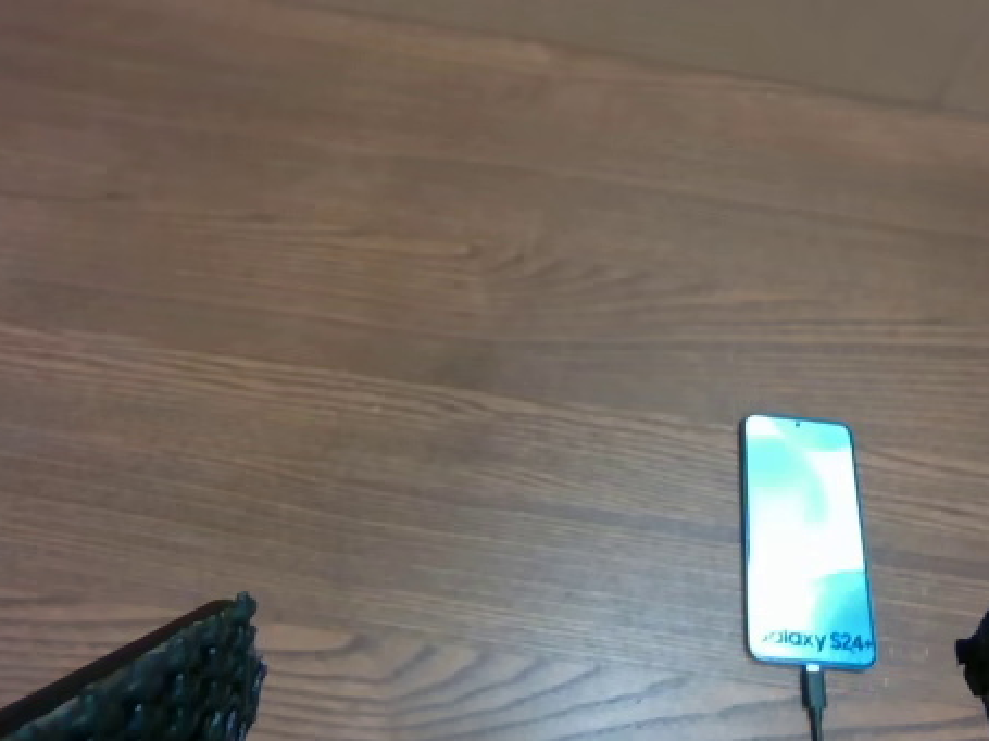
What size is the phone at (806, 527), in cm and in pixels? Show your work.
Real size: about 15.4 cm
Endpoints: (803, 420), (812, 663)
Size in the image = sqrt((812 - 803)^2 + (663 - 420)^2) = 243 px
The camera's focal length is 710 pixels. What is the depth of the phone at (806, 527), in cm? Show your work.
Distance from the camera = focal length * real size / size in the image = 710 * 15.4 / 243 = 45.0 cm
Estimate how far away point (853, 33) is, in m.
0.621
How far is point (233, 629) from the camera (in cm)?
9.4
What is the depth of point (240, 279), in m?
0.492
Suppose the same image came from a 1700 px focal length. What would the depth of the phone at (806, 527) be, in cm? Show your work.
Distance from the camera = focal length * real size / size in the image = 1700 * 15.4 / 243 = 107.7 cm
